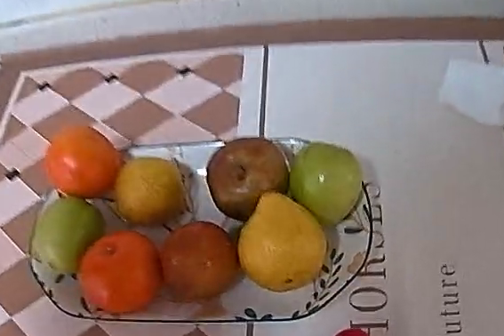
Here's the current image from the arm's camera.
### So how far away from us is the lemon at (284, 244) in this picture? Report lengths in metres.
0.364 m

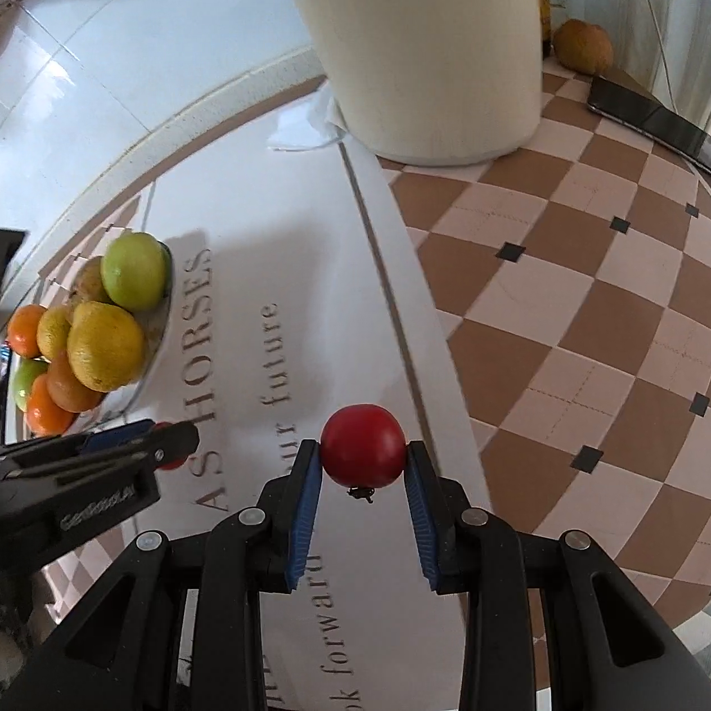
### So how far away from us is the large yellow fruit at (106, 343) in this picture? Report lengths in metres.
0.181 m

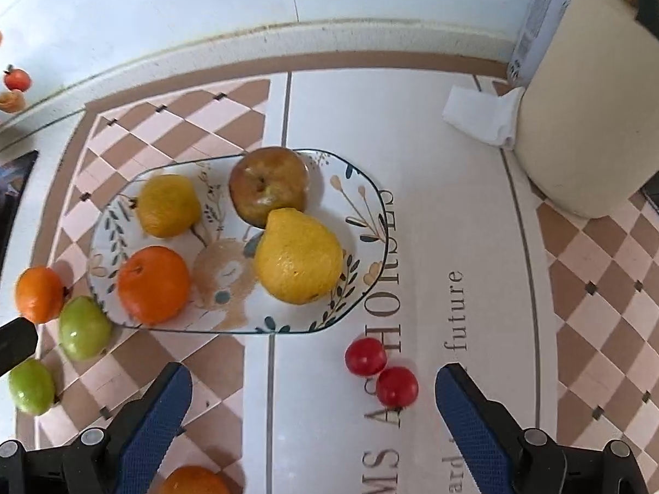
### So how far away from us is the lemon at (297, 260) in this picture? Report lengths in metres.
0.214 m

